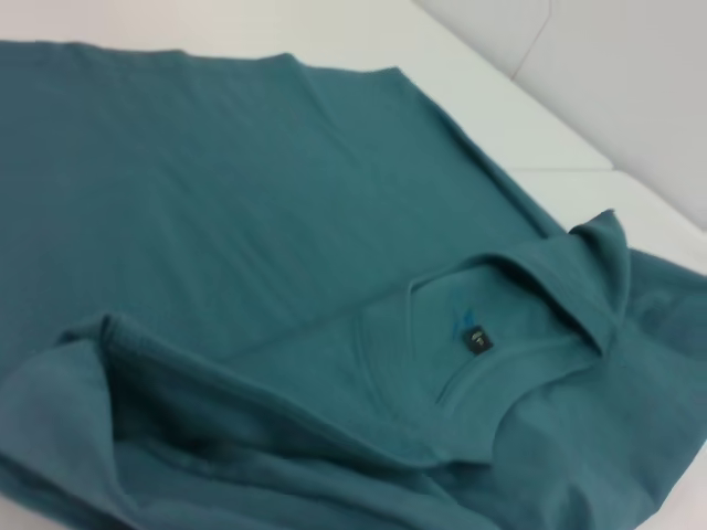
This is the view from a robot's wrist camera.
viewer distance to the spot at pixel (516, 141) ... 72.4 centimetres
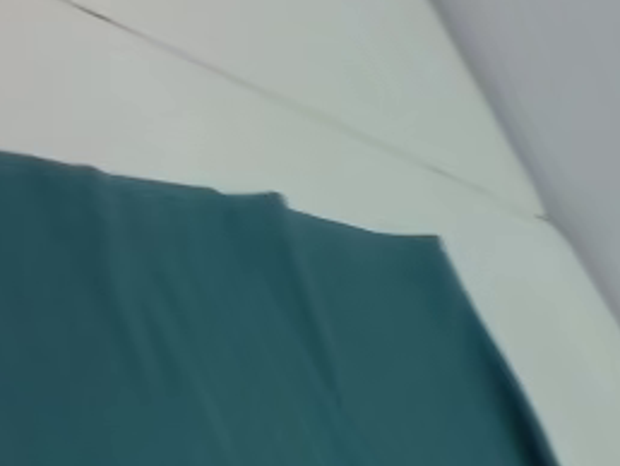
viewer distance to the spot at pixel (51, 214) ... 45.1 centimetres
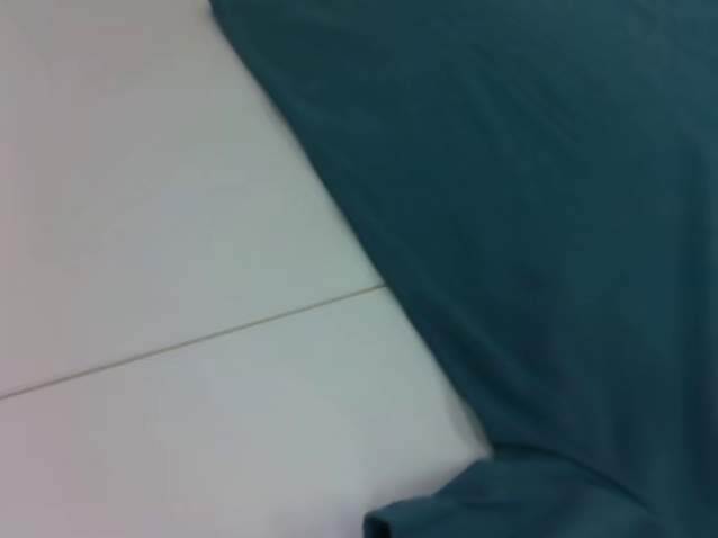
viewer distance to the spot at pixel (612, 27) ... 56.2 centimetres
